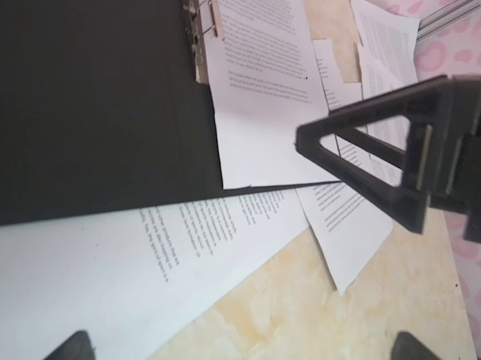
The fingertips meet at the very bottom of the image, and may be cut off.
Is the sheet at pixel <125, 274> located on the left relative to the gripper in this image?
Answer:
yes
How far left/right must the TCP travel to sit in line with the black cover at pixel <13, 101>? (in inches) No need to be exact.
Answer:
I'd say 5 in to the left.
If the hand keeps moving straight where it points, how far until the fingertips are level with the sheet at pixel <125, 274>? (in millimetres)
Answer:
Still 94 mm.
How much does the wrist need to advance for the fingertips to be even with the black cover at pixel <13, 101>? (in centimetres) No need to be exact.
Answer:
12 cm.
